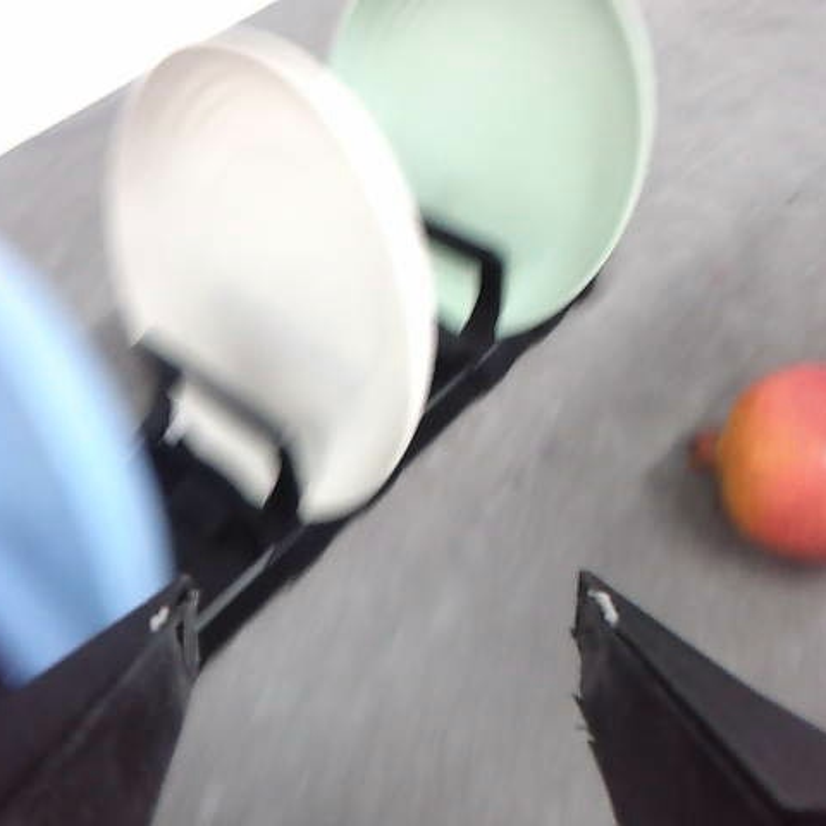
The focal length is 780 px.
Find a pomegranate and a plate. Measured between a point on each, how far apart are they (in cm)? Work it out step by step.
Pomegranate: pixel (809, 455), depth ≈ 30.6 cm
Plate: pixel (271, 257), depth ≈ 36.4 cm
Gap across the image ≈ 23.6 cm
Depth gap = 36.4 − 30.6 = 5.8 cm
Total distance = √(gap across the image² + depth gap²) = √(23.6² + 5.8²) = 24.3 cm
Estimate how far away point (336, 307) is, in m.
0.34
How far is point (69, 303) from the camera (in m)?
0.52
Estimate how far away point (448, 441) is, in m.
0.42
